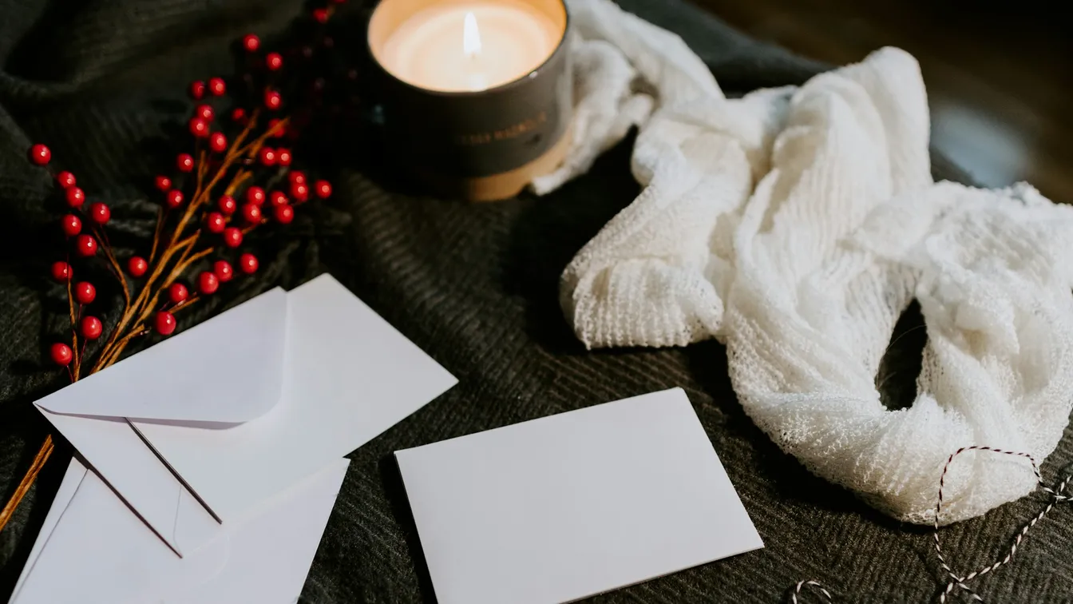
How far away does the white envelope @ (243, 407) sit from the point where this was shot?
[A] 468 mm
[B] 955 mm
[A]
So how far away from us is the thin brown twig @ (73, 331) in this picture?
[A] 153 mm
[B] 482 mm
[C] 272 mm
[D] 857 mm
[B]
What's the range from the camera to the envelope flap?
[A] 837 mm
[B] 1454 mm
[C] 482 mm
[C]
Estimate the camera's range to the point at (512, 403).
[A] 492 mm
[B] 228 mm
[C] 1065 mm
[A]
